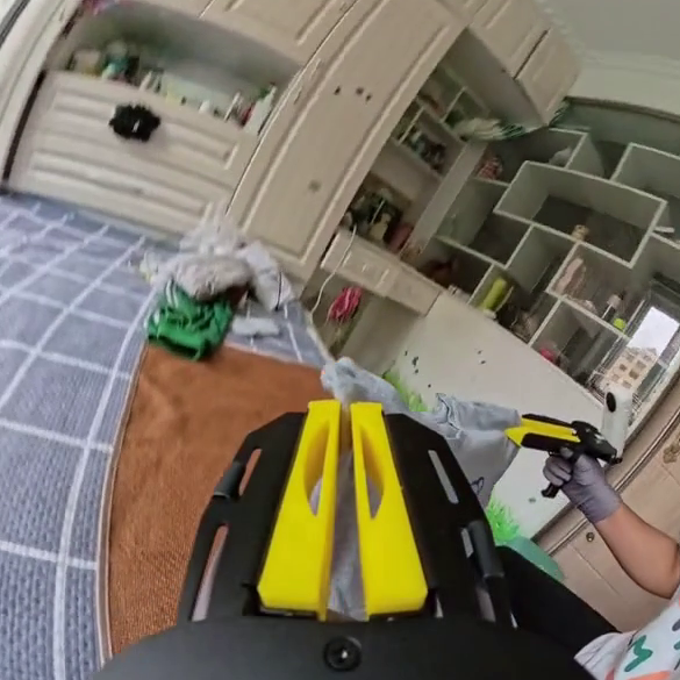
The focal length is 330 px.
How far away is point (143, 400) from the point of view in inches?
36.28

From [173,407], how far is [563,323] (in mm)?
3197

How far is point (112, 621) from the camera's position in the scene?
1.113 feet

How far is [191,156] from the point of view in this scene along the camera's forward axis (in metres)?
2.092

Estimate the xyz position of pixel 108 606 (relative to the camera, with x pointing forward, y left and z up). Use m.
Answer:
(0.362, 0.430, -0.448)

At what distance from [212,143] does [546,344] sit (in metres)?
3.301

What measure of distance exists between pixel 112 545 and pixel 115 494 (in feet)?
0.455

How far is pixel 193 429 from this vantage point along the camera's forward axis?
0.927 metres

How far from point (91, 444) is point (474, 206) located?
4651 millimetres

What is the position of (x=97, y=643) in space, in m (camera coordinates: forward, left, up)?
(0.285, 0.420, -0.469)

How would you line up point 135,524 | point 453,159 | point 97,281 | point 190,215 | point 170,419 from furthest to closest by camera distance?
1. point 453,159
2. point 190,215
3. point 97,281
4. point 170,419
5. point 135,524

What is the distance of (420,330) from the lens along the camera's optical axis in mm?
3813

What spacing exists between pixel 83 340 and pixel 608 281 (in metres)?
3.810

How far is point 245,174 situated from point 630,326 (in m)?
3.390

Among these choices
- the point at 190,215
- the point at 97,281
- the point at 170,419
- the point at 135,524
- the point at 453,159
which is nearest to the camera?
the point at 135,524

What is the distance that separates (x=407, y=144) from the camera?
3.550 meters

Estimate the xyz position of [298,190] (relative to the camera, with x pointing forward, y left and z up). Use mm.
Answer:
(2573, 340, 1239)

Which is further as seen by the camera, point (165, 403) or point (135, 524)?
point (165, 403)

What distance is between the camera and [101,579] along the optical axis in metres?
0.398

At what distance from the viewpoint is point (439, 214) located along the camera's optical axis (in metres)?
3.987

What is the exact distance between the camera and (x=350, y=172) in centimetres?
267.7

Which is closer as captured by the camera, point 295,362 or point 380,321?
point 295,362

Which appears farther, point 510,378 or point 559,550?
point 510,378
